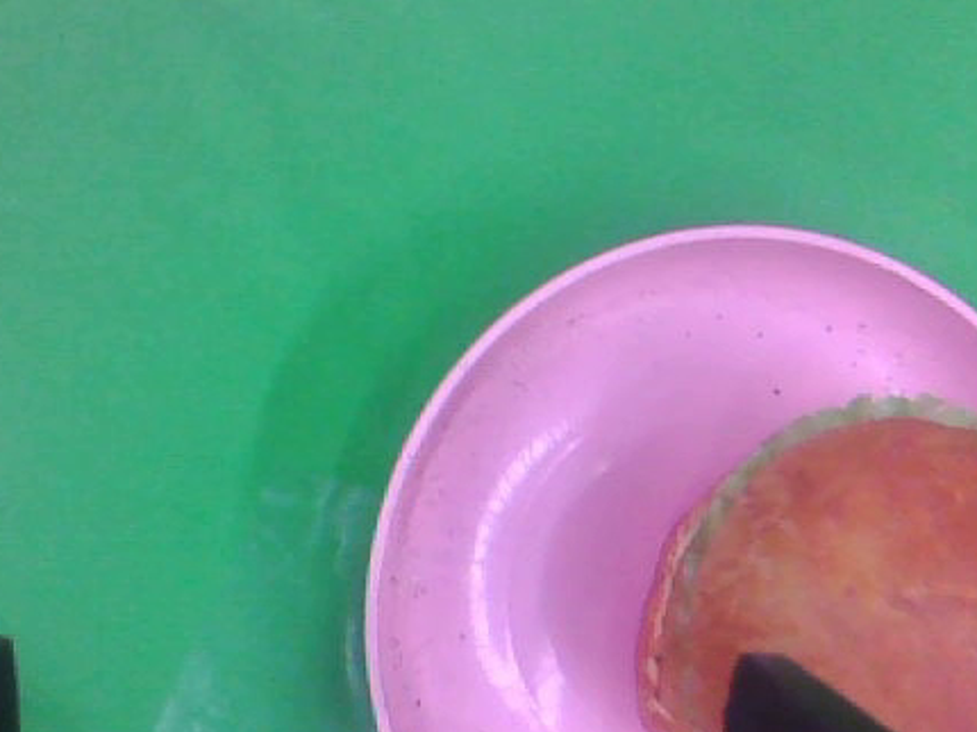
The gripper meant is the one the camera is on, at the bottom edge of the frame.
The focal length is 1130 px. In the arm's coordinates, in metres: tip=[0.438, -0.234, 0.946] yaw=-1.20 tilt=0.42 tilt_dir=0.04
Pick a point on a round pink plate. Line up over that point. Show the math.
Round pink plate: at (544, 539)
Going straight down, the gripper lands at: (266, 563)
Offset right in the picture: about 0.078 m
Offset up in the picture: about 0.006 m
Picture right, in the arm's axes = (cos(yaw), sin(yaw)) = (cos(-1.20), sin(-1.20)) = (0.362, -0.932)
Picture up, in the arm's axes = (-sin(yaw), cos(yaw)) = (0.932, 0.362)
Move = offset right * picture right + offset up * picture up = 0.078 * (0.362, -0.932) + 0.006 * (0.932, 0.362) = (0.034, -0.071) m
Target = tip + move = (0.438, -0.234) + (0.034, -0.071) = (0.472, -0.305) m
Length of the move = sqrt(0.034^2 + (-0.071)^2) = 0.079 m
Lined up already (within 0.02 m)? 0.079 >= 0.02, so no
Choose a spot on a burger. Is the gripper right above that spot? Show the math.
Burger: at (896, 596)
Going straight down, the gripper lands at: (266, 563)
Offset right in the picture: about 0.120 m
Offset up in the picture: about 0.000 m
Picture right, in the arm's axes = (cos(yaw), sin(yaw)) = (cos(-1.20), sin(-1.20)) = (0.362, -0.932)
Picture up, in the arm's axes = (-sin(yaw), cos(yaw)) = (0.932, 0.362)
Move = offset right * picture right + offset up * picture up = 0.120 * (0.362, -0.932) + 0.000 * (0.932, 0.362) = (0.043, -0.112) m
Target = tip + move = (0.438, -0.234) + (0.043, -0.112) = (0.481, -0.346) m
Length of the move = sqrt(0.043^2 + (-0.112)^2) = 0.120 m
Lined up (within 0.02 m)? 0.120 >= 0.02, so no
